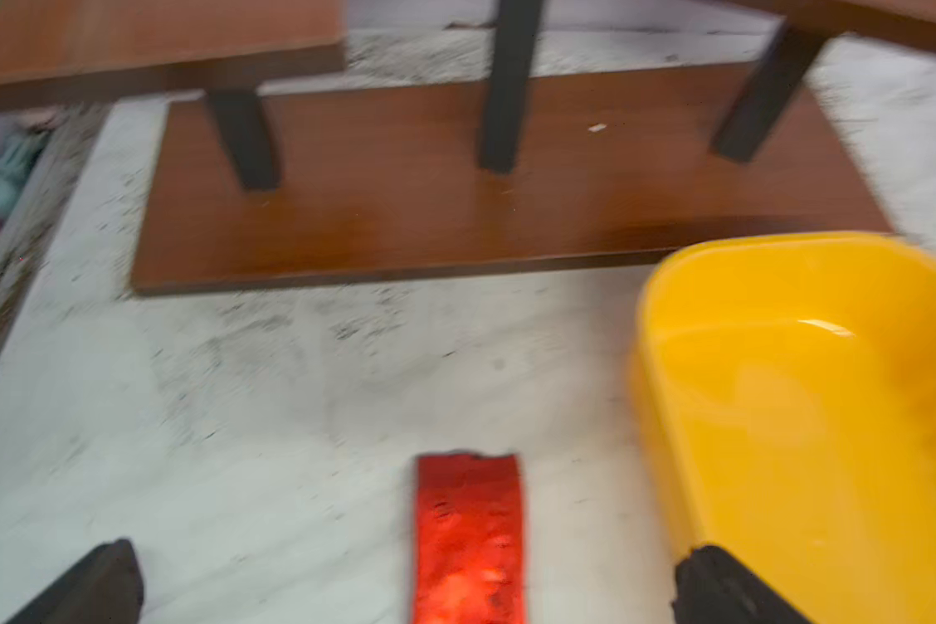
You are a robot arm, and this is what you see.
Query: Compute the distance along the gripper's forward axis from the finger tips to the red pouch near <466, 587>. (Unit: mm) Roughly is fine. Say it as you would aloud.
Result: one hundred millimetres
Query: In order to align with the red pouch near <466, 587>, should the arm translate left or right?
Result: right
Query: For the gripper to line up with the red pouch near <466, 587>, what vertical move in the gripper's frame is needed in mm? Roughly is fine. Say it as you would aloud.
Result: down: one hundred forty-nine millimetres
